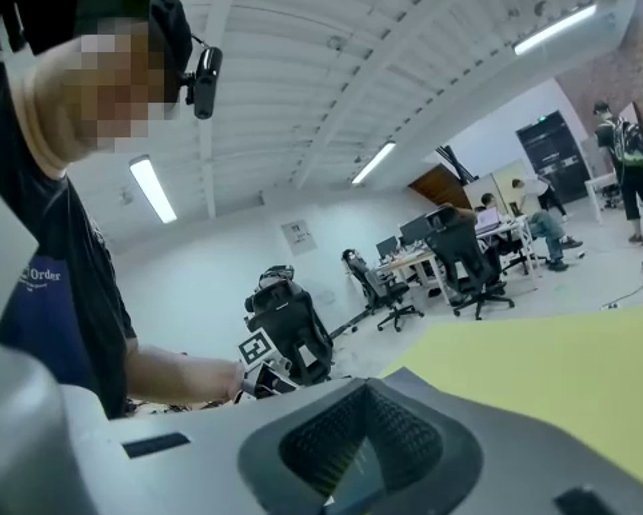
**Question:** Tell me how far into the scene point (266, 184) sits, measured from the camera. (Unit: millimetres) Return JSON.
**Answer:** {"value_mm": 3635}

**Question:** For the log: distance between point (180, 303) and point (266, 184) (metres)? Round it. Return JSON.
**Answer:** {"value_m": 2.38}

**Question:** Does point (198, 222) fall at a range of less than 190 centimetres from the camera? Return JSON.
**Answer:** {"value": false}

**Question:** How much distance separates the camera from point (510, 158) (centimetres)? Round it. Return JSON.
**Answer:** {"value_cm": 474}

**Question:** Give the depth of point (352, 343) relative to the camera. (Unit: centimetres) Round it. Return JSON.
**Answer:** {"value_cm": 273}

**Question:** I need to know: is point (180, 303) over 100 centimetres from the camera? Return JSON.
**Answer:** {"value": true}

